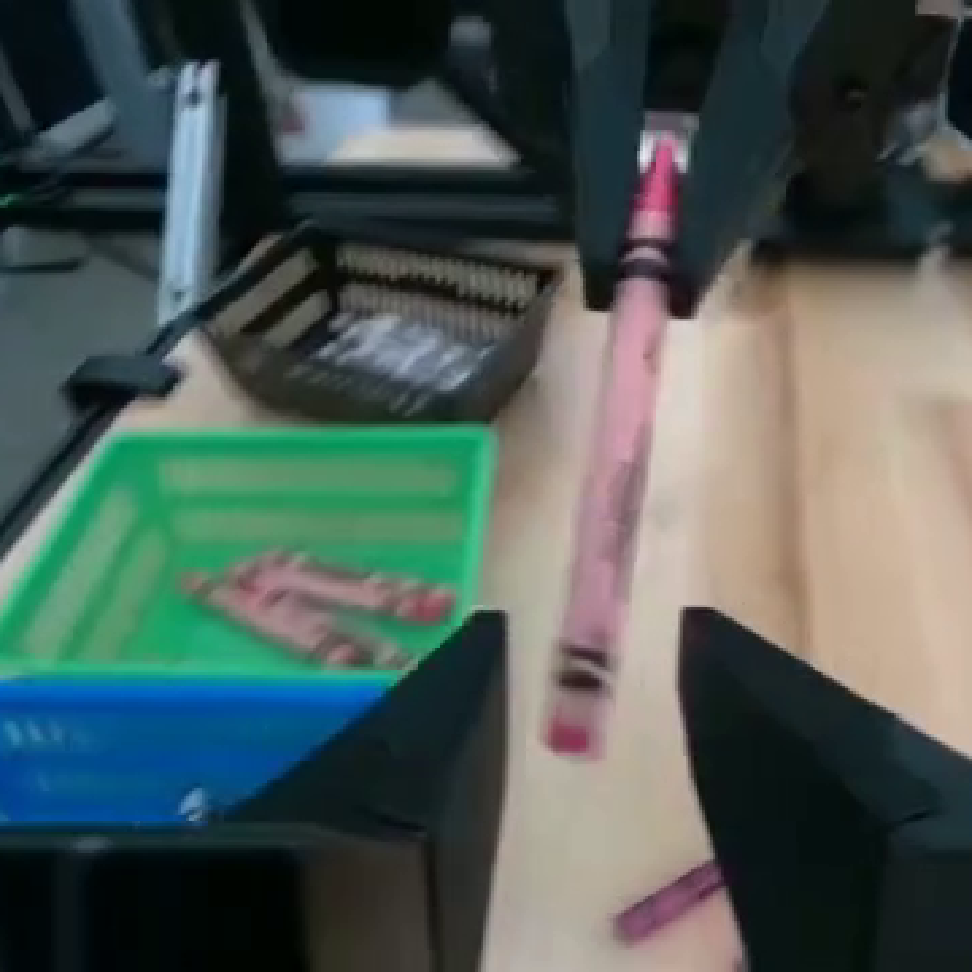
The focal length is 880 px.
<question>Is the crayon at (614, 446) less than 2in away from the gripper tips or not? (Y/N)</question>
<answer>Y</answer>
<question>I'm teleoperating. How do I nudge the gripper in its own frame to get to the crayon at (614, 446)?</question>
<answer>right 0.1in; up 0.8in; forward 0.5in</answer>
